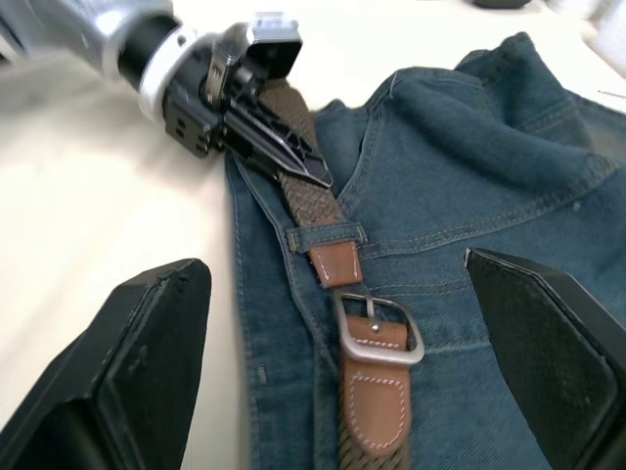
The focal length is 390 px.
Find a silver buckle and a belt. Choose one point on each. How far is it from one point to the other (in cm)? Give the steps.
Silver buckle: pixel (357, 352), depth ≈ 17.0 cm
Belt: pixel (381, 348), depth ≈ 17.5 cm
Gap in the image plane ≈ 1.2 cm
Depth gap = 17.5 - 17.0 = 0.5 cm
Total distance = √(gap in the image plane² + depth gap²) = √(1.2² + 0.5²) = 1.3 cm
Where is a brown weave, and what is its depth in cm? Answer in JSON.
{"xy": [314, 206], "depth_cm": 22.3}
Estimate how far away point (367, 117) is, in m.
0.314
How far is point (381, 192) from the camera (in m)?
0.265
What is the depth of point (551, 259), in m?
0.252
